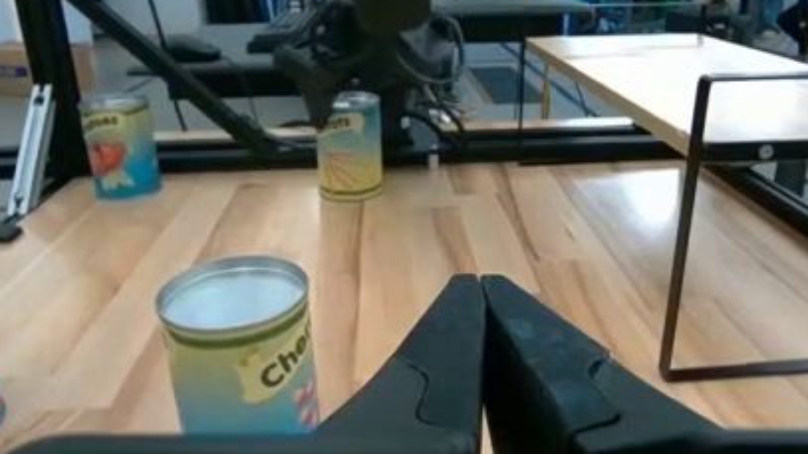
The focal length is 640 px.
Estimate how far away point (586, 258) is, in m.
0.525
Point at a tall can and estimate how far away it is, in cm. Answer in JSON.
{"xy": [118, 125], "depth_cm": 64.0}
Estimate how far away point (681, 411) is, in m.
0.062
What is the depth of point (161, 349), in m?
0.414
